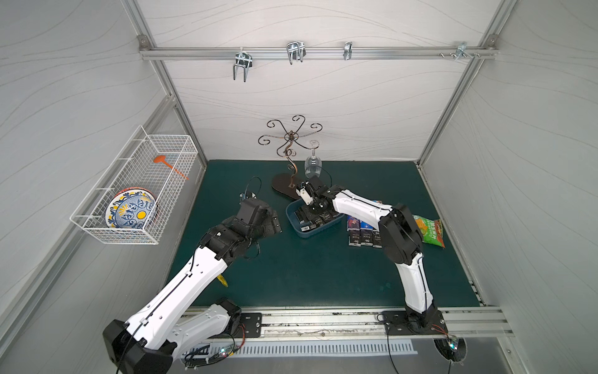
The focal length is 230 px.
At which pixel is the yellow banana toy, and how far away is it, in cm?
(220, 277), 80.1 cm
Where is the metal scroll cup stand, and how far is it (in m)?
(286, 150), 0.959 m
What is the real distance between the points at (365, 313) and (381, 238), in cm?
38.8
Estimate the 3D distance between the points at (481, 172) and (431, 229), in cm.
27.9
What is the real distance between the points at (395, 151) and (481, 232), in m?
0.64
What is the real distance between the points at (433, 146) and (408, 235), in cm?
77.5
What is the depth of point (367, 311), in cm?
79.0
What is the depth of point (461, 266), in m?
0.89
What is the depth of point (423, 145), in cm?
120.3
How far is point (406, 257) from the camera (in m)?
0.55
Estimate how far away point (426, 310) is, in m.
0.63
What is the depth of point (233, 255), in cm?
49.8
